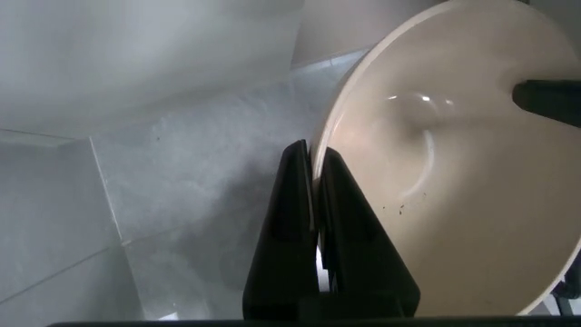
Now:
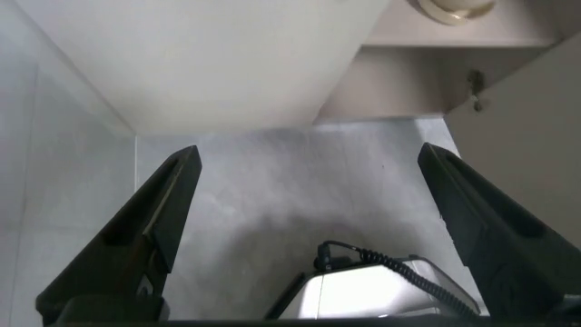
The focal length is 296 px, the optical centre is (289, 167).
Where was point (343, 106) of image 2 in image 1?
[326, 38]
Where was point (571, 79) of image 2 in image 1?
out of view
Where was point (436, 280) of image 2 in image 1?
hidden
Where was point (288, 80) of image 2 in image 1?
[219, 41]
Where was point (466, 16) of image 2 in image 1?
out of view
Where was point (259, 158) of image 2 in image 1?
[236, 124]
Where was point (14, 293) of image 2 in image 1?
out of view
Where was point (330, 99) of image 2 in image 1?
[306, 32]
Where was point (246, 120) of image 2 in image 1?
[198, 92]
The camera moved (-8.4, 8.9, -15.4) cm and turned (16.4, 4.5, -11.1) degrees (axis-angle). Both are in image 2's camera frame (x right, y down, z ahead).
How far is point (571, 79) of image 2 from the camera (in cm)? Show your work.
Match in image 1: out of view, so can't triangulate
Estimated depth ≈ 50.5 cm
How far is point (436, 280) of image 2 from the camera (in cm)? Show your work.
Match in image 1: hidden, so can't triangulate
Estimated depth ≈ 54.9 cm
